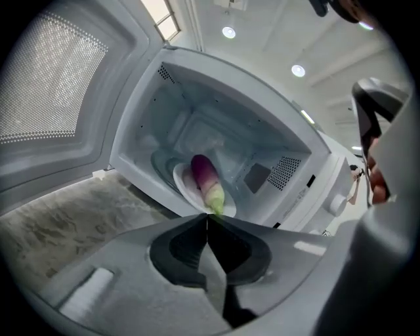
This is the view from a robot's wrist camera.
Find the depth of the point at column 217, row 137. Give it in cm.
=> roughly 40.2 cm
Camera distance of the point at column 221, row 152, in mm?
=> roughly 416 mm
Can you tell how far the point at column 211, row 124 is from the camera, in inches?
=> roughly 15.2 in
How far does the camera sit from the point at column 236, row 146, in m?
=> roughly 0.403 m
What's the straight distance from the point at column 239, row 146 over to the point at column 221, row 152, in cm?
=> roughly 8.2 cm
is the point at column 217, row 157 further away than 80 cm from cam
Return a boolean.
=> false
